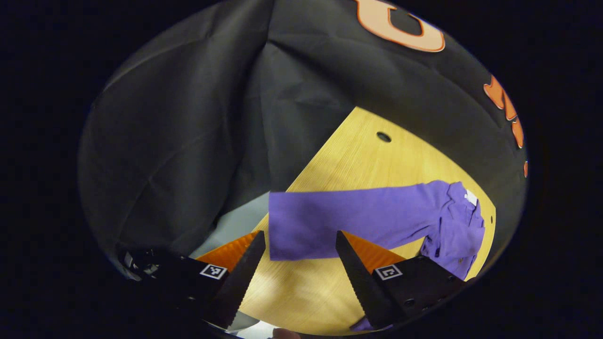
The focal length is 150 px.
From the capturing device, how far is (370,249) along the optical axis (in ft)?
0.33

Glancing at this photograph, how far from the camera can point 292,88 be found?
1.788 ft

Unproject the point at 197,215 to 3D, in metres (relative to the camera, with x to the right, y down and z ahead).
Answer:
(-0.471, 0.220, 0.546)

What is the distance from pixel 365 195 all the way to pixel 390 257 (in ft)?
0.68

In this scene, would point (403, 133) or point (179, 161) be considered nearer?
point (179, 161)

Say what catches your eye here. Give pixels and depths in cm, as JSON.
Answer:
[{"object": "wooden table", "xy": [367, 160], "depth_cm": 34.5}, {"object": "pale floor strip", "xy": [231, 226], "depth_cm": 81.9}]

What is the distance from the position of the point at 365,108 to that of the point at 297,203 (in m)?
0.51

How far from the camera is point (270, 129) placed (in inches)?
27.70

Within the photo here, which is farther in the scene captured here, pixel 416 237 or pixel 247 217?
pixel 247 217

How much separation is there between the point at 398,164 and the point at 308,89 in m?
0.47

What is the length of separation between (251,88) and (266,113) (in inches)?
6.33

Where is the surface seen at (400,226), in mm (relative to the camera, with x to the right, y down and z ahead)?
(202, 123, 239)

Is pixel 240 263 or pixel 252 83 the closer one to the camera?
pixel 240 263

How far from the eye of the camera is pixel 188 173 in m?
0.43

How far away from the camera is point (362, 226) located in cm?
23.8

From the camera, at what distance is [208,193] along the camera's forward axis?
569 mm

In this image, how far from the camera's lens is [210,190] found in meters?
0.57

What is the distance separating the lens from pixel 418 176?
0.33 m
